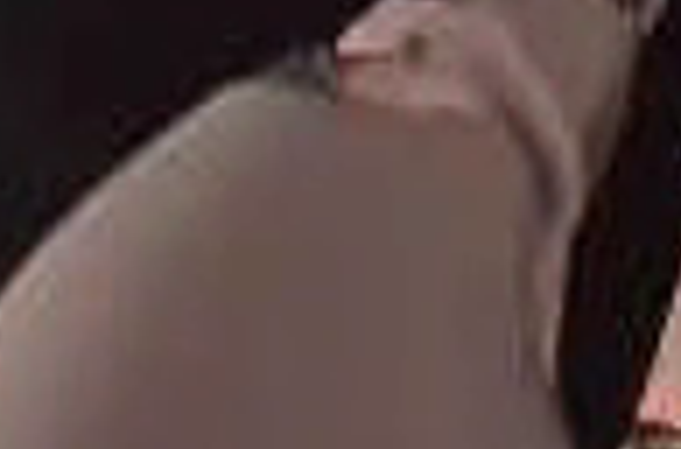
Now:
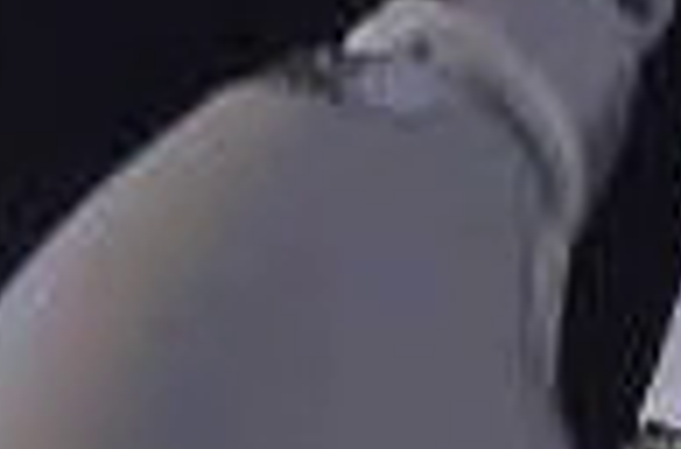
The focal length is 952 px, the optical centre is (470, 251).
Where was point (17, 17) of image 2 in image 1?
[159, 106]
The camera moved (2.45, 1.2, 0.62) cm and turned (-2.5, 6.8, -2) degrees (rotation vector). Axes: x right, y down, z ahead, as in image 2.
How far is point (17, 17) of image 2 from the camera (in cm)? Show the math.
Same point in image 1: (159, 106)
Lens distortion: too large to triangulate
Depth ~ 68.0 cm
